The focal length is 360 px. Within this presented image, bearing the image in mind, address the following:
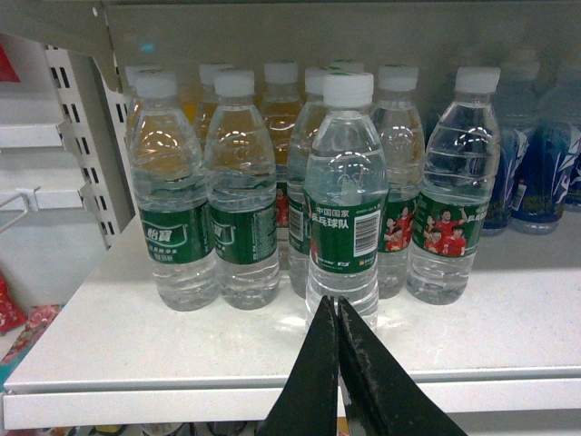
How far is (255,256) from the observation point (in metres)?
0.334

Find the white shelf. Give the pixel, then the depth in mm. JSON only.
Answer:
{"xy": [182, 350], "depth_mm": 324}

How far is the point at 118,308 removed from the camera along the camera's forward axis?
14.66 inches

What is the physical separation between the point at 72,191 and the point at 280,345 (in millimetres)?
428

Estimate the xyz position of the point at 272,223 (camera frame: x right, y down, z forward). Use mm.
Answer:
(-23, -1, 337)

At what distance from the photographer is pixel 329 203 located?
0.241 m

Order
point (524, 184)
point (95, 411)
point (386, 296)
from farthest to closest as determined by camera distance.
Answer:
point (524, 184) → point (386, 296) → point (95, 411)

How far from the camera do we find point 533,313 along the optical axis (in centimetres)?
35.8

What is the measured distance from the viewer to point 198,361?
31.3 centimetres

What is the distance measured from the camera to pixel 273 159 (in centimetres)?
31.3

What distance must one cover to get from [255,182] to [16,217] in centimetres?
46.7

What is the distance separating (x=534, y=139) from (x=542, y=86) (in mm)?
63

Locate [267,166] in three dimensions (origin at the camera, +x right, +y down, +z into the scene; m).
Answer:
(-0.025, -0.049, 0.307)

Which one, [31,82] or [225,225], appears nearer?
[225,225]

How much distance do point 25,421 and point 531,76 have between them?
1.951 feet

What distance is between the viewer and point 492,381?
29.9cm

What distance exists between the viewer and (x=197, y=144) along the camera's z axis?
0.311 metres

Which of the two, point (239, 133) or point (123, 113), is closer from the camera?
point (239, 133)
